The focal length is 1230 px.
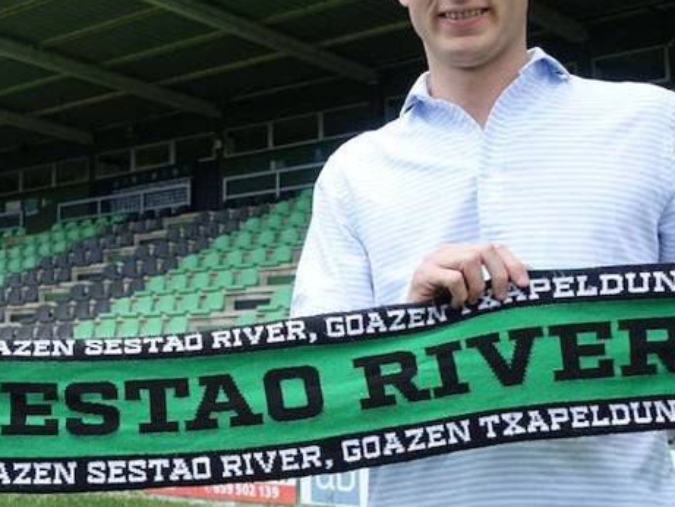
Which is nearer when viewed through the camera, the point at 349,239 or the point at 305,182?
the point at 349,239

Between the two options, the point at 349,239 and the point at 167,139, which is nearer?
the point at 349,239

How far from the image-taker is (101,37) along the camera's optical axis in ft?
69.4

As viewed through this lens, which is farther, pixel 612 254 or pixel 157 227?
pixel 157 227

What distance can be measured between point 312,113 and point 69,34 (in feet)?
18.2

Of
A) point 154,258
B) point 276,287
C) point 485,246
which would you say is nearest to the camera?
point 485,246

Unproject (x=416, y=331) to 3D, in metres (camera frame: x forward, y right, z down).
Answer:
(2.31, 0.14, 0.14)

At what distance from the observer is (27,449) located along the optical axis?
232 centimetres

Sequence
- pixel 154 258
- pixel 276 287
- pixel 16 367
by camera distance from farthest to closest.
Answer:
pixel 154 258 > pixel 276 287 > pixel 16 367

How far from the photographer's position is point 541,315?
2.26 metres

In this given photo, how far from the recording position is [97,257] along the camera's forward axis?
83.9 feet

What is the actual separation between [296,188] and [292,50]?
3.74 meters

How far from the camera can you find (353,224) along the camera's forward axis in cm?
227

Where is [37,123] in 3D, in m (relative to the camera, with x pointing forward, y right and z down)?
(27.03, -6.72, -2.90)

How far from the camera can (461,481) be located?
6.84 feet

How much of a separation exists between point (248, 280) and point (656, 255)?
1764cm

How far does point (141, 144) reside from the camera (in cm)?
2757

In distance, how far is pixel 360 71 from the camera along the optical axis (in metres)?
23.0

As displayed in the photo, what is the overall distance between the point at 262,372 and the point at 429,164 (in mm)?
551

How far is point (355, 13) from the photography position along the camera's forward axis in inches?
793

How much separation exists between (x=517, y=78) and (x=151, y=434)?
959 mm

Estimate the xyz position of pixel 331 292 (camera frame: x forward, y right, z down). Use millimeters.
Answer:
(2326, -14, 72)

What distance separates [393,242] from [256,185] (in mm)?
23291
